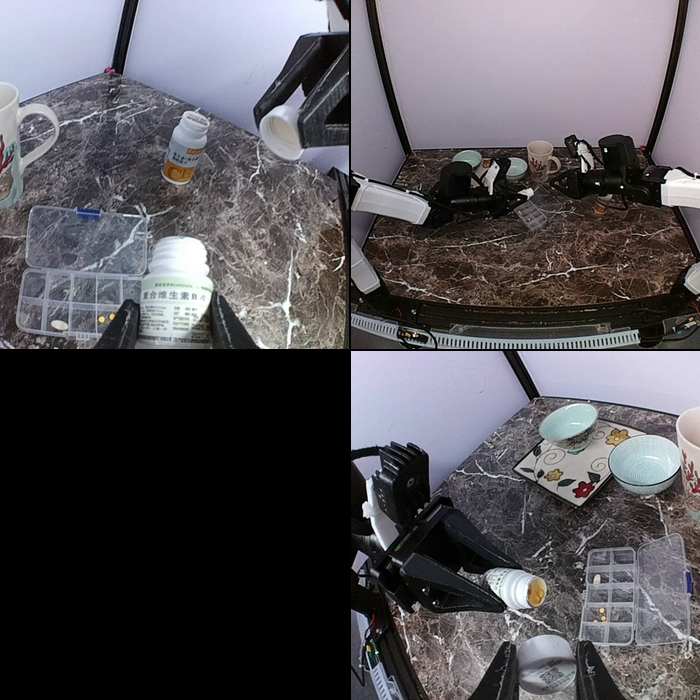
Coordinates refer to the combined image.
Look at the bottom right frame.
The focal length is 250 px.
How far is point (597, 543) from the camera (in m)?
0.36
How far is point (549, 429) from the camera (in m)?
0.47
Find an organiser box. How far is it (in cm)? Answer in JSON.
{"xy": [635, 583], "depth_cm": 30.1}
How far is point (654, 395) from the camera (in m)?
0.47
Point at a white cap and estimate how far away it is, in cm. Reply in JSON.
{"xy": [546, 673], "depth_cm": 8.4}
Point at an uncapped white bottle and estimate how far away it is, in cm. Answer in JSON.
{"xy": [519, 590], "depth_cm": 16.2}
